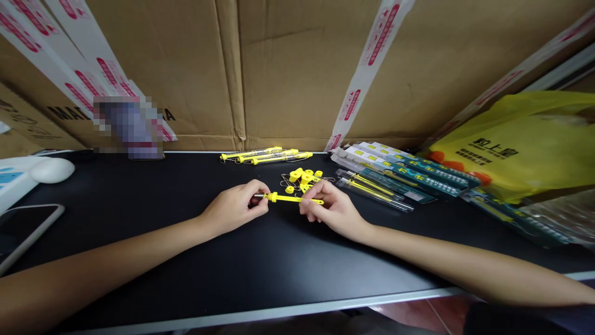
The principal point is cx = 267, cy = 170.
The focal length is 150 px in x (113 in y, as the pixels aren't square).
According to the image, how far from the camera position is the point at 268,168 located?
1.239ft

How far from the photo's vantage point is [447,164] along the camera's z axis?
1.242 ft

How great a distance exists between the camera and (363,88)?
12.25 inches

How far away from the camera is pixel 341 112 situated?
352 mm

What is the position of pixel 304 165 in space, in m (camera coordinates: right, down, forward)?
(0.098, -0.019, 0.399)

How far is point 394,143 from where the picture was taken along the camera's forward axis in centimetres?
45.4

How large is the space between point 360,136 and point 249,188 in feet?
1.239

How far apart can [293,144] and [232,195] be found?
11.03 inches

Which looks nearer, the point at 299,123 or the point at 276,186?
the point at 276,186

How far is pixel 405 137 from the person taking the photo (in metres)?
0.438

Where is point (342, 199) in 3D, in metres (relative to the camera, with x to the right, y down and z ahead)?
(0.108, 0.054, 0.219)

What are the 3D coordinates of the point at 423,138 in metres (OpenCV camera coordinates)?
(0.463, -0.128, 0.450)

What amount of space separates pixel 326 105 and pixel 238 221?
1.178 ft

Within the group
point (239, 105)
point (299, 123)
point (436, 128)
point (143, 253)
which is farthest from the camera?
point (436, 128)

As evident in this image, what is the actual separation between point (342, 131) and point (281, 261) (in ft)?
1.330

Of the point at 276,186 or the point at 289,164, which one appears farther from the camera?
the point at 289,164

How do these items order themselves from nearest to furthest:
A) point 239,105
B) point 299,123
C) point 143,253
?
point 143,253
point 239,105
point 299,123

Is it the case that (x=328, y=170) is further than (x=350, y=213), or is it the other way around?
(x=328, y=170)

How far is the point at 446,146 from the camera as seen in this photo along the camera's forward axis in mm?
383

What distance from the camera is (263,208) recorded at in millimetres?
234

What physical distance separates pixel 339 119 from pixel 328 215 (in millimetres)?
305

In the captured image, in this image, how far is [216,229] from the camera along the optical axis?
0.721ft

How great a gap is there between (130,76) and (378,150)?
21.38 inches
